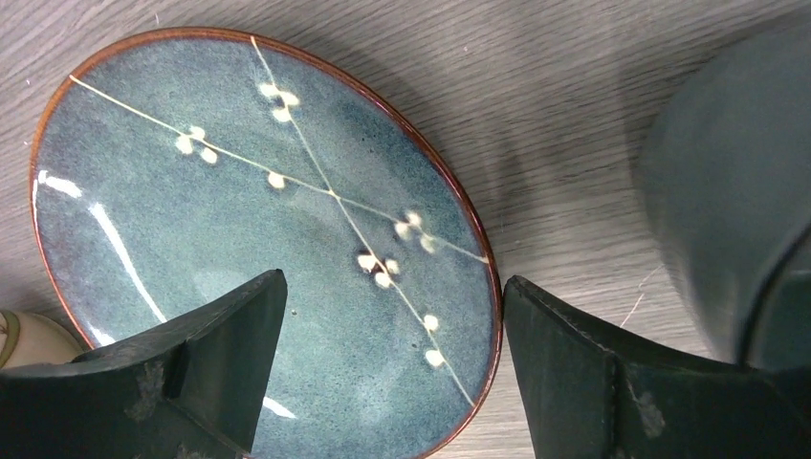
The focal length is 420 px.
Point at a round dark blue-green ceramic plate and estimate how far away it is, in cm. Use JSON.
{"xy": [229, 166], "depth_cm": 16.8}
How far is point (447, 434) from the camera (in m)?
0.178
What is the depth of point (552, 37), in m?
0.129
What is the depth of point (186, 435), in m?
0.083
